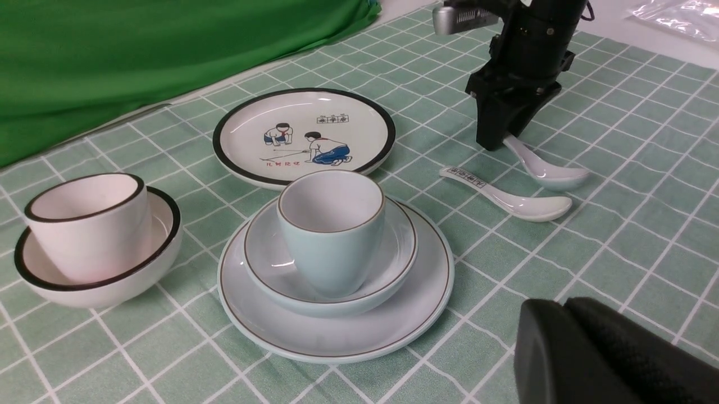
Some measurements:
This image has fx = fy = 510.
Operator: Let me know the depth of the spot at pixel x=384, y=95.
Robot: 63.9 centimetres.
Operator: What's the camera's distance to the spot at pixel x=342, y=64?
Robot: 70.7 centimetres.
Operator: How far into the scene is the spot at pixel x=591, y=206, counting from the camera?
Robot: 47.4 centimetres.
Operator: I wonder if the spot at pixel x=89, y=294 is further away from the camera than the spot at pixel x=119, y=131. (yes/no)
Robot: No.
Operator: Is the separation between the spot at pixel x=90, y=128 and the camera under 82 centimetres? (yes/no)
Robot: Yes.
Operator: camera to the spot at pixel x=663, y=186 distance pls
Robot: 49.8 centimetres.
